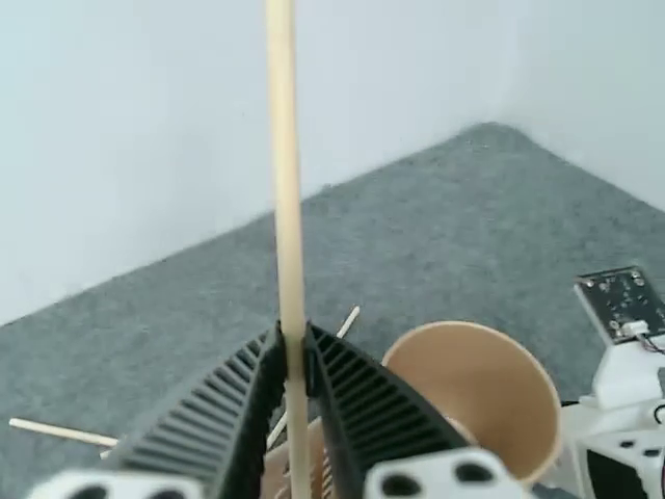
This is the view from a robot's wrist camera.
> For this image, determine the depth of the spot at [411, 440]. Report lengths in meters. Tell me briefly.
Approximately 0.084 meters.
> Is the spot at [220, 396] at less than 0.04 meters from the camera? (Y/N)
N
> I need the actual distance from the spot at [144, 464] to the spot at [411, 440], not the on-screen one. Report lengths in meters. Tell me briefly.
Straight line: 0.046 meters.
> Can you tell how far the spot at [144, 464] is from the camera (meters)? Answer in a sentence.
The camera is 0.079 meters from the spot at [144, 464].
